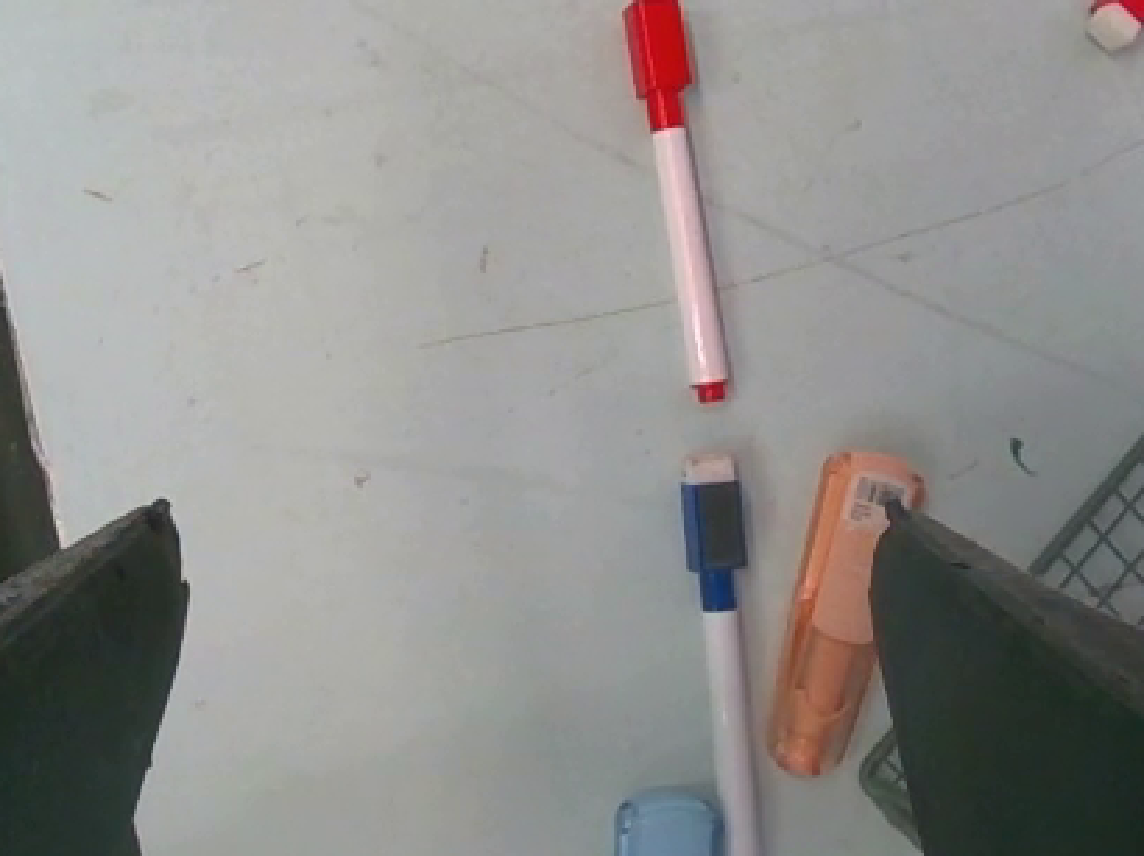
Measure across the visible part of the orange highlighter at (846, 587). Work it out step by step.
Real size: about 8.4 cm
Endpoints: (800, 772), (879, 456)
Size in pixels = sqrt((879 - 800)^2 + (772 - 456)^2) = 326 px
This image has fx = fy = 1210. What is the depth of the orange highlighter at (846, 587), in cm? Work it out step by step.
Distance = focal length * real size / size in pixels = 1210 * 8.4 / 326 = 31.2 cm
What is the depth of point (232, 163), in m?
0.30
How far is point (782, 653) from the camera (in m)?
0.32
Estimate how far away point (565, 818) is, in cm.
30.5
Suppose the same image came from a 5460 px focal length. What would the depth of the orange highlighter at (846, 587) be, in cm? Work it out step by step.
Distance = focal length * real size / size in pixels = 5460 * 8.4 / 326 = 140.7 cm
